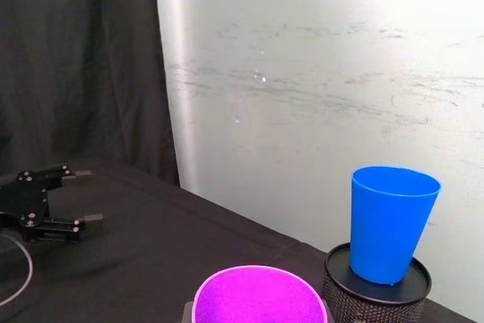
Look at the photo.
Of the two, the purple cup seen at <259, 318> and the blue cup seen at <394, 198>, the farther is the blue cup.
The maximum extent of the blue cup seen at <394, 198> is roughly 4 inches.
